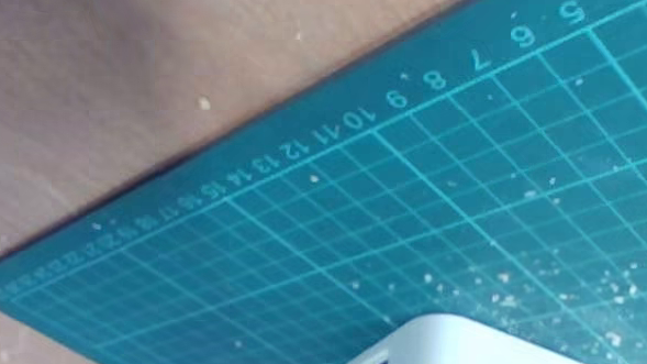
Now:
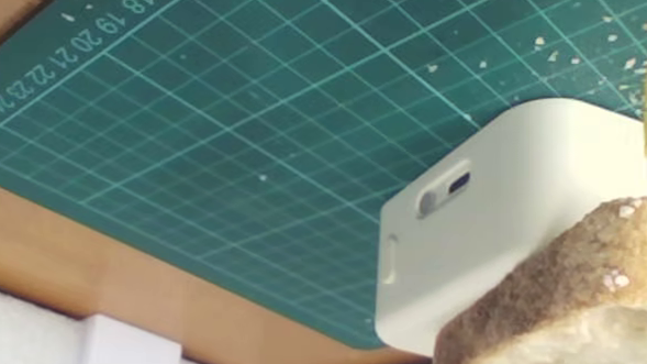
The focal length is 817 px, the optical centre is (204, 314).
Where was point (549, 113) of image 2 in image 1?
[437, 326]
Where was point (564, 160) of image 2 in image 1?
[443, 362]
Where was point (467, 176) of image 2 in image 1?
[386, 362]
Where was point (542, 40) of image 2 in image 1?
[429, 276]
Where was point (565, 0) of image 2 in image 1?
[441, 254]
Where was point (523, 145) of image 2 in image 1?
[417, 347]
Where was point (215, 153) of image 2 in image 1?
[202, 323]
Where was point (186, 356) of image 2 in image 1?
out of view
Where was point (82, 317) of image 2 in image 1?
out of view
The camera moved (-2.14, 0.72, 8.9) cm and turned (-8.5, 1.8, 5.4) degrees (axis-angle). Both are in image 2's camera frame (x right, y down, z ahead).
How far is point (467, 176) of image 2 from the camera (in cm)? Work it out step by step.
Match in image 1: (386, 362)
Lens distortion: small
Without the rotation = (386, 362) rotated by (8.5, -1.8, -5.4) degrees = (358, 225)
Shift in x = 358 - 467 = -109 px
Pixels from centre = 358 - 204 = 154 px
Depth = (focal length × move right - pixels from centre × move ahead) / shift = (817 × (-2.14) - 154 × 8.9) / (-109) = (-1748.38 - 1370.6) / (-109) = -3118.98 / (-109) = 28.6 cm
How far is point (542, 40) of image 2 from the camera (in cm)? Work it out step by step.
Match in image 1: (429, 276)
Lens distortion: small
Without the rotation = (429, 276) rotated by (8.5, -1.8, -5.4) degrees = (395, 133)
Shift in x = 395 - 542 = -147 px
Pixels from centre = 395 - 204 = 191 px
Depth = (focal length × move right - pixels from centre × move ahead) / shift = (817 × (-2.14) - 191 × 8.9) / (-147) = (-1748.38 - 1699.9) / (-147) = -3448.28 / (-147) = 23.5 cm
